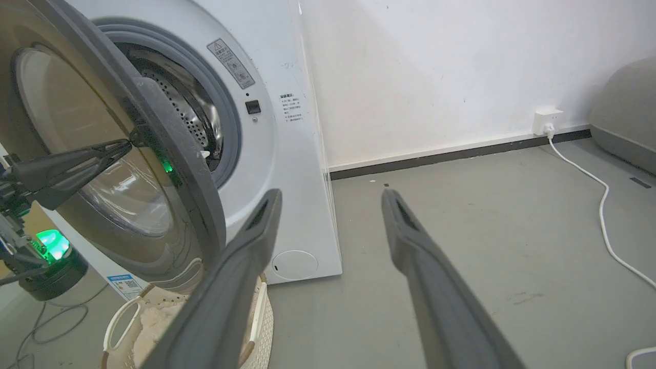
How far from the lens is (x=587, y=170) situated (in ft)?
2.87

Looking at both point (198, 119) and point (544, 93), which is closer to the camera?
point (198, 119)

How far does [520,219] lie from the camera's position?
755 mm

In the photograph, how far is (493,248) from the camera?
68.5cm

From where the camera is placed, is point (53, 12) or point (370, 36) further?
point (370, 36)

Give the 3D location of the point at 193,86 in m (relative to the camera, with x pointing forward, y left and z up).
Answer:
(0.436, 0.233, 0.168)

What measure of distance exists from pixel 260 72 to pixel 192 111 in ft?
0.55

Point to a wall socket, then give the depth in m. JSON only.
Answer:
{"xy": [546, 120], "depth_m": 0.984}

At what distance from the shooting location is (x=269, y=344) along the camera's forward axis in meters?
0.52

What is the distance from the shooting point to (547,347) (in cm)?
46.4

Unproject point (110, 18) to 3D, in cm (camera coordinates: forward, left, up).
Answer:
(35.6, 32.2, 24.6)

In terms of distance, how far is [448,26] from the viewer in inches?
32.55

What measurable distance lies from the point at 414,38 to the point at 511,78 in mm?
423

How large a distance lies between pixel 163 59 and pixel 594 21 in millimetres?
1347

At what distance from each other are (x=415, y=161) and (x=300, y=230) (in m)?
0.71

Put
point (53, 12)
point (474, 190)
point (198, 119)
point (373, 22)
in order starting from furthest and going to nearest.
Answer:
point (474, 190) → point (373, 22) → point (198, 119) → point (53, 12)

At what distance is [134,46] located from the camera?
0.39 meters

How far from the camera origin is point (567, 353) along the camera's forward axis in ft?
1.47
